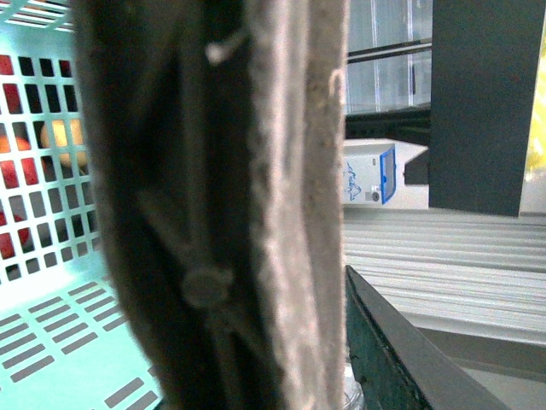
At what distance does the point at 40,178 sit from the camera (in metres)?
0.27

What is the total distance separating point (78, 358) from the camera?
0.784ft

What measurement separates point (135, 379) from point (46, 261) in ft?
0.45

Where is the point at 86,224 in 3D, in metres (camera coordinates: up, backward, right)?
(-0.026, -0.315, -0.185)

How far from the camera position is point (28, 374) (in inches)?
8.73

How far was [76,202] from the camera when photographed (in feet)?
0.99

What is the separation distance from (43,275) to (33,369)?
8.6 centimetres

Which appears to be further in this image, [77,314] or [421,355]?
[77,314]

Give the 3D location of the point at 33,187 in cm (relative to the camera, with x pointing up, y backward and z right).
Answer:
(0.7, -26.7, -20.1)

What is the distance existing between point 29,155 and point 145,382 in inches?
7.76

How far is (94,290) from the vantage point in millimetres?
299

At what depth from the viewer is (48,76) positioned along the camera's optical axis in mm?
271

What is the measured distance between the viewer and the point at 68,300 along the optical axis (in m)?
0.29

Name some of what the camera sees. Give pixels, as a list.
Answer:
- basket handle [214,206]

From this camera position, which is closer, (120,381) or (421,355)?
(421,355)

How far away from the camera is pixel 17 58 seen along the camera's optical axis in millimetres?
253

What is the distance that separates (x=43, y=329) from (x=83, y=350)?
42 millimetres
